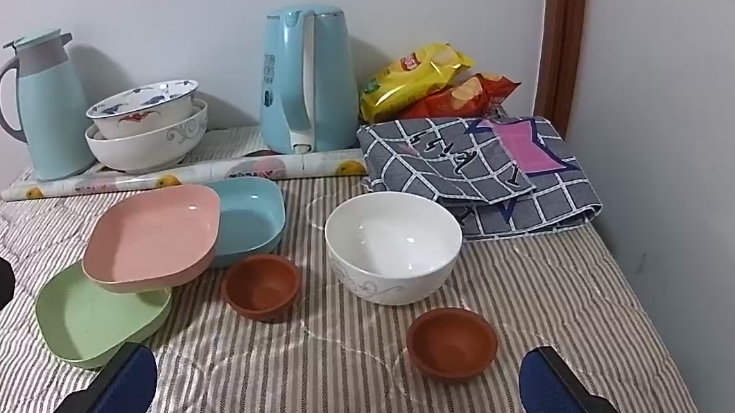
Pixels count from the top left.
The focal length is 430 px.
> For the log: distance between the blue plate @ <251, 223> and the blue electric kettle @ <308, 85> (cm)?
Approx. 19.2cm.
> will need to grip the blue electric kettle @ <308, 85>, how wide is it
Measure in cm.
Approx. 12.7cm.
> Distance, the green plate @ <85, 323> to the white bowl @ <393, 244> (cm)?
Approx. 32.4cm.
